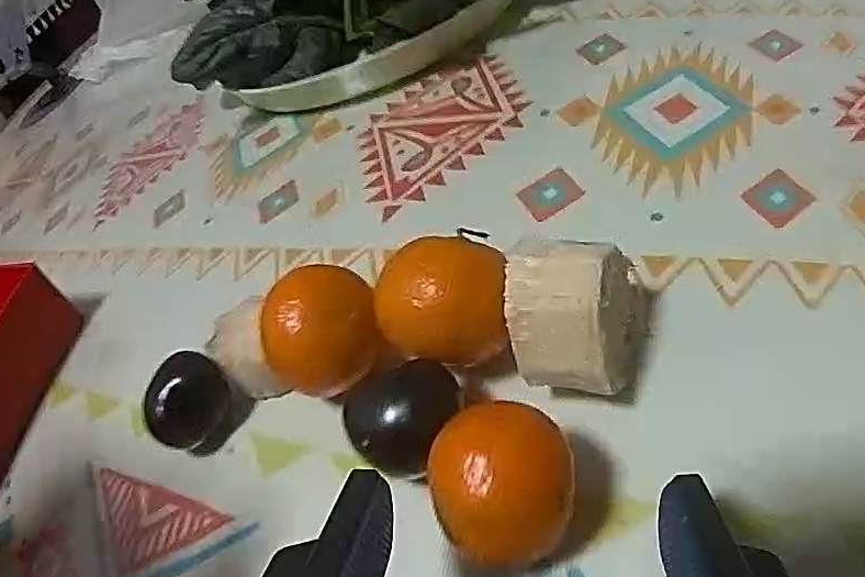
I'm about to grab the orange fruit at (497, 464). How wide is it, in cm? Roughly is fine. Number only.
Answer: 3
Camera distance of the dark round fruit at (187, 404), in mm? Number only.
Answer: 172
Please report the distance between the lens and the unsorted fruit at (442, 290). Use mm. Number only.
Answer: 154
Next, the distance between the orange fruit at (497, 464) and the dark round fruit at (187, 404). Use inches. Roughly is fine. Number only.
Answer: 4
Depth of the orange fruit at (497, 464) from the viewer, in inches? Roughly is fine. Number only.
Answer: 5
